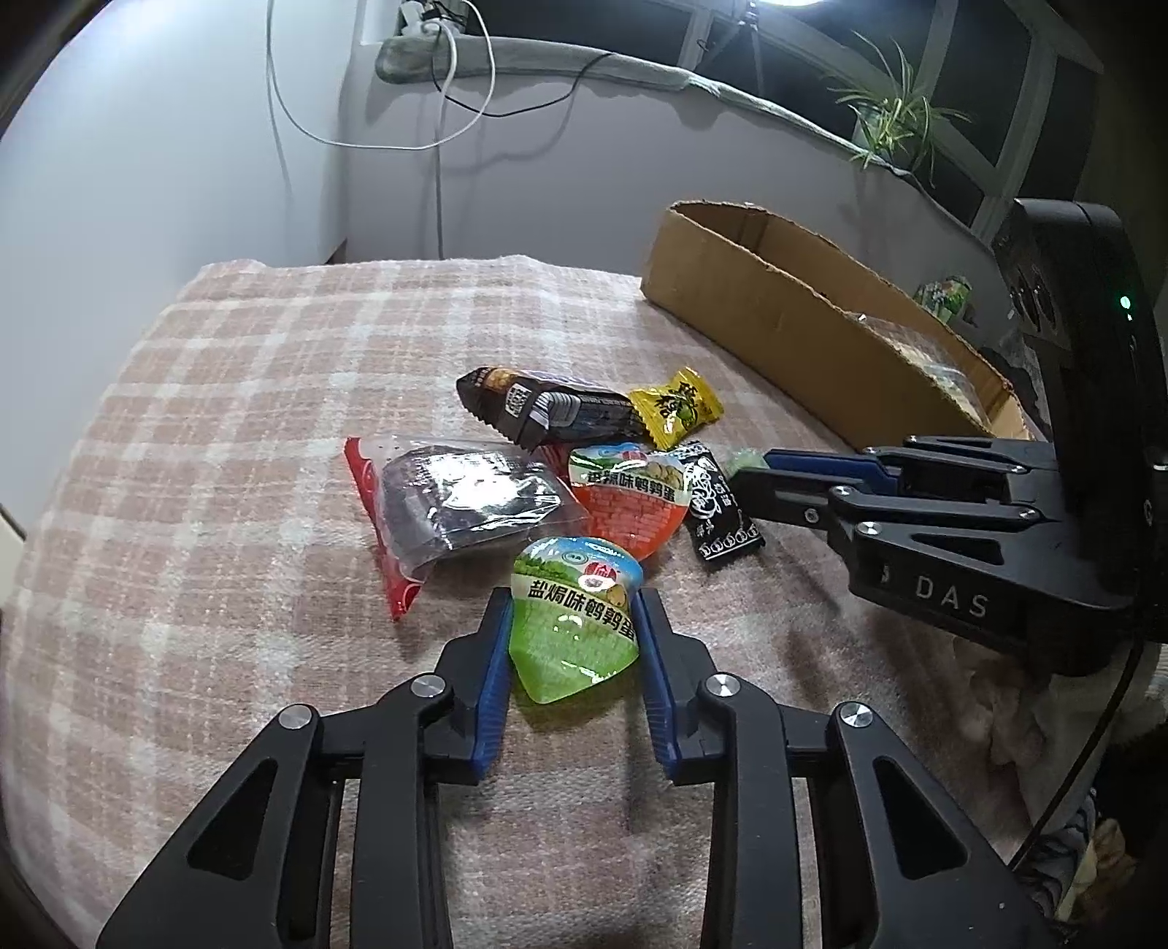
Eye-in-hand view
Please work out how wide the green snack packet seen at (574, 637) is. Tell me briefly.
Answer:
The green snack packet seen at (574, 637): about 2.9 centimetres.
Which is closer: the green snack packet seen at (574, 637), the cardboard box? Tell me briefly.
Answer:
Going with the green snack packet.
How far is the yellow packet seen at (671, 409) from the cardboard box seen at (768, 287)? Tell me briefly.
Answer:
Best guess: 8.8 centimetres.
